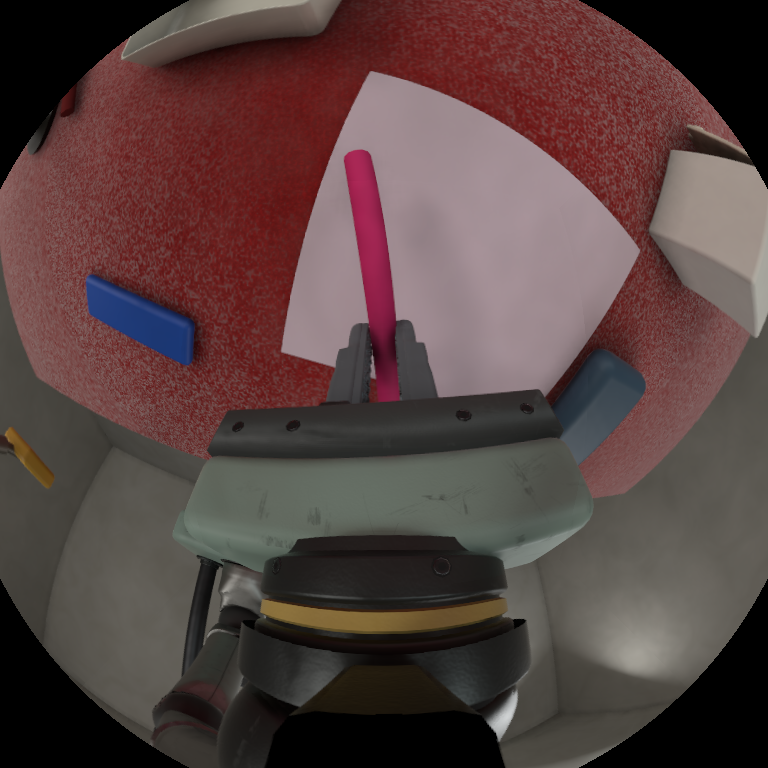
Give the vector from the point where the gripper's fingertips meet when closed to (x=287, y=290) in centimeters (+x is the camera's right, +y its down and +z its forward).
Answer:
(-8.1, -4.9, 3.9)

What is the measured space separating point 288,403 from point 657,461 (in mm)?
1033

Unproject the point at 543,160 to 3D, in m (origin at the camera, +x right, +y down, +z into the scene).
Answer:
(0.125, -0.175, 0.121)

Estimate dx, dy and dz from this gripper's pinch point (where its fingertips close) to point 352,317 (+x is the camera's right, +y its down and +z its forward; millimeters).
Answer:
(-26, -26, 54)

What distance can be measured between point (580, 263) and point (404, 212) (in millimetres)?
167

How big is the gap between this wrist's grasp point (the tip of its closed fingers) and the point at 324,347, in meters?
0.090

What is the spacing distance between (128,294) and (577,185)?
44.7 centimetres

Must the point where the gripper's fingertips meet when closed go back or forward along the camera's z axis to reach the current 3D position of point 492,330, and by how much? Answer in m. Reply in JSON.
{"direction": "forward", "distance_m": 0.061}

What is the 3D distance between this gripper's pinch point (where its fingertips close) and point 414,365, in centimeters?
5.4

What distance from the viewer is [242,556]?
0.053 m

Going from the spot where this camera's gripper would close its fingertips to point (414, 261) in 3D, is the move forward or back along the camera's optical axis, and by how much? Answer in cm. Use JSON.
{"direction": "forward", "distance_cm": 2.4}

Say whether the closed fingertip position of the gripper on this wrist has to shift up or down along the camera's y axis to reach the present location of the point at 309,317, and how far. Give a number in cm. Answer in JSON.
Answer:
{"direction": "up", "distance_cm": 2.7}

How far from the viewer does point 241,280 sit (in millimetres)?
191

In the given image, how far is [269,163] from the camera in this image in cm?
13.1

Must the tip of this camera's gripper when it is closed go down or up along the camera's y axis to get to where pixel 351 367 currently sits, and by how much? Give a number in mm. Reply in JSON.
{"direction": "down", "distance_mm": 23}

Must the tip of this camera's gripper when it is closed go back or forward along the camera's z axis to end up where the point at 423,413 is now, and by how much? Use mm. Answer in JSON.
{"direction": "back", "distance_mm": 87}

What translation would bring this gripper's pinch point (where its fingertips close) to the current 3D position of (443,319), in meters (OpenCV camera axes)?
(0.052, -0.025, 0.055)

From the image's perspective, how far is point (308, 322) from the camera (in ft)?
0.712

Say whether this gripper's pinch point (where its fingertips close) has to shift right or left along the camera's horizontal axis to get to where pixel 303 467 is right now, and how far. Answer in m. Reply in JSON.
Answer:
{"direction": "left", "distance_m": 0.020}

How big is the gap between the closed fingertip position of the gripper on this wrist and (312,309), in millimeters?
84
